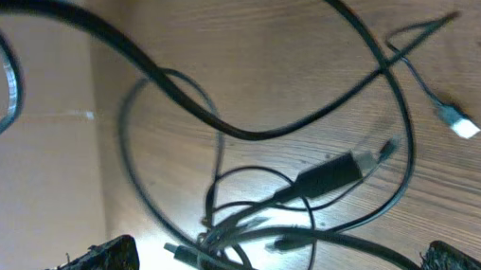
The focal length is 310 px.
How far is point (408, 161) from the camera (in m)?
0.275
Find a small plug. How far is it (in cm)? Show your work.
Pixel: (452, 115)
Edges: (442, 104), (473, 136)
Apparent span = √((473 - 442)² + (136 - 104)²) = 45 px
True span ≈ 3.4 cm
Depth = focal length · true span / apparent span = 310 · 3.4 / 45 = 23.4 cm
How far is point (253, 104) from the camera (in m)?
0.405
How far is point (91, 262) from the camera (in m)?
0.073
